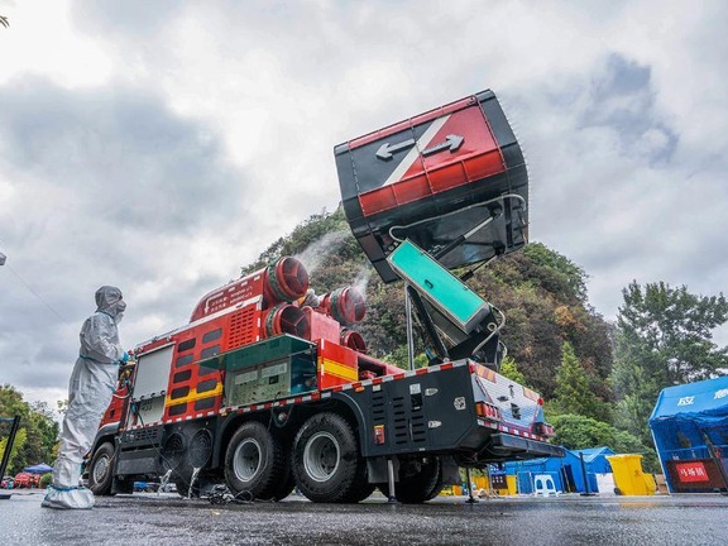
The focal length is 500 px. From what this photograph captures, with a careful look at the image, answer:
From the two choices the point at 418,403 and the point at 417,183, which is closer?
the point at 418,403

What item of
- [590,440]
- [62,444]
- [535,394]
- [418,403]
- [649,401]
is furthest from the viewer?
[649,401]

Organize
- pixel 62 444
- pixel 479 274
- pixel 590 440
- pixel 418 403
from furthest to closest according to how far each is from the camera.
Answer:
1. pixel 479 274
2. pixel 590 440
3. pixel 418 403
4. pixel 62 444

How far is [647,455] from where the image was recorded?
2428 centimetres

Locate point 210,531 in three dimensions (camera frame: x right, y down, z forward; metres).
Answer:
(-0.75, 1.26, 2.36)

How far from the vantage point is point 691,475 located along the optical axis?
12429 mm

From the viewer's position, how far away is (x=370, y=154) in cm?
738

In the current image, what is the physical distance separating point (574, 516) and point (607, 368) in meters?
36.7

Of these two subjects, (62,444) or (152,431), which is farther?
(152,431)

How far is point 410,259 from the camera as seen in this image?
684 cm

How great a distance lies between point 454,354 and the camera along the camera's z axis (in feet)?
22.2

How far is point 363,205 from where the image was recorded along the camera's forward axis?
7.14 metres

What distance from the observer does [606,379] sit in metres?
35.1

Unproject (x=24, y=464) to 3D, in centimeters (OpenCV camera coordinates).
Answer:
(-3425, 1933, 4737)

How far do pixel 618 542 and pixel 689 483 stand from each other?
1289 centimetres

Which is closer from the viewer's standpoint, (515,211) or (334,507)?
(334,507)

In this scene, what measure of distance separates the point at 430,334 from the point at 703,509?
3.31 m

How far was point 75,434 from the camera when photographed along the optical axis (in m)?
4.15

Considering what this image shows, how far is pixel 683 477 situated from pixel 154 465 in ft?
39.8

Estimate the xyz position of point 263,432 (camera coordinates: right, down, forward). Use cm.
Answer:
(-131, 207, 635)

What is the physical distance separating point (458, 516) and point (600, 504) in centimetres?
347

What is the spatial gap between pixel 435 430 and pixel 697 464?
10.4m

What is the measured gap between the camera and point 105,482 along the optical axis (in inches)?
329
